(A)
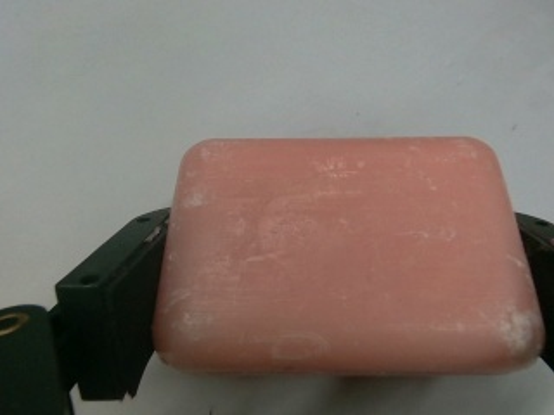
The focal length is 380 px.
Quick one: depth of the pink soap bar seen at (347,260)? 7.2 centimeters
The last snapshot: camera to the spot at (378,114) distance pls 13.9 centimeters
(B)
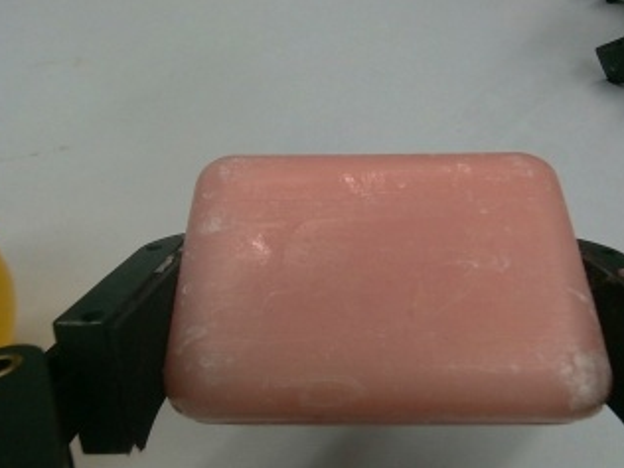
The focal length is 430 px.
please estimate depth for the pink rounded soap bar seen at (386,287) 7.3 centimeters
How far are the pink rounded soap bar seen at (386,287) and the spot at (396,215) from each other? 1.4 centimeters
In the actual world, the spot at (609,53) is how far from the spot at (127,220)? 25.0 centimeters
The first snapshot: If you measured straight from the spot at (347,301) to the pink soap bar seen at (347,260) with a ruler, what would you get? 0.8 centimeters
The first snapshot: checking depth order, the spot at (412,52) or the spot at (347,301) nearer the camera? the spot at (347,301)
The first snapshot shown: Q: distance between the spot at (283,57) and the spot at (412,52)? 5.4 centimeters
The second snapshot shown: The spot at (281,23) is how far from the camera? 26.8 centimeters
